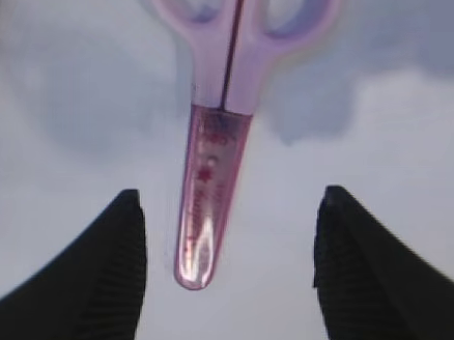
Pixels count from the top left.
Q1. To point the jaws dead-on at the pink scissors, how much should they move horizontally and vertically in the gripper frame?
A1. 0.1 inches to the right, then 1.0 inches up

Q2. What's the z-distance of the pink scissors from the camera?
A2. Approx. 5.6 inches

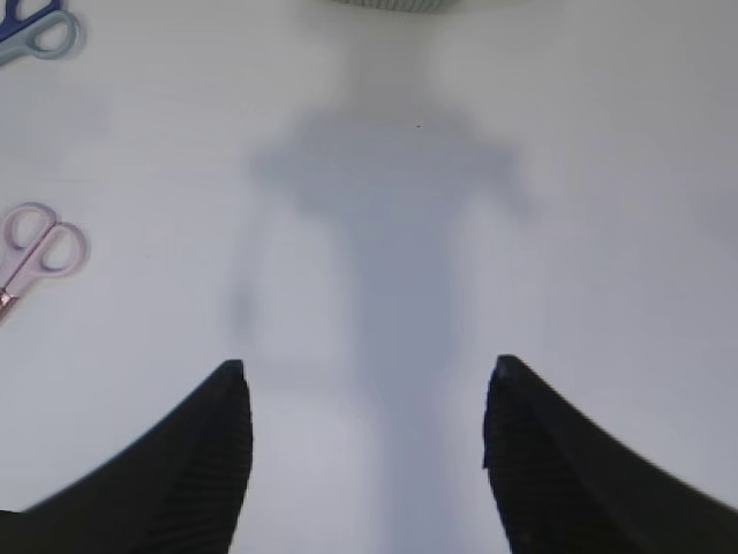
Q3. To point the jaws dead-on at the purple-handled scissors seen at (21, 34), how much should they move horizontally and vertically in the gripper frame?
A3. 8.3 inches to the left, then 2.0 inches up

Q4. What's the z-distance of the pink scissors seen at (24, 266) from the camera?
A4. Approx. 13.9 inches

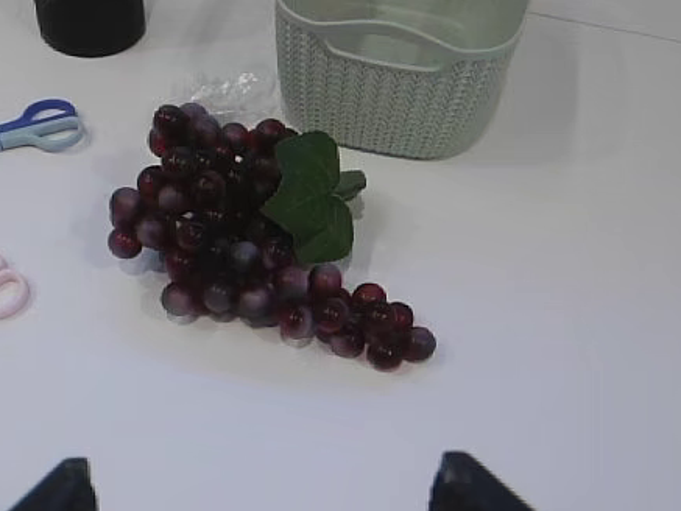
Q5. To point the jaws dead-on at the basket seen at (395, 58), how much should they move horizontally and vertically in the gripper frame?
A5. 3.4 inches to the right, then 0.9 inches up

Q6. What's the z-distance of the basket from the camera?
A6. Approx. 18.0 inches

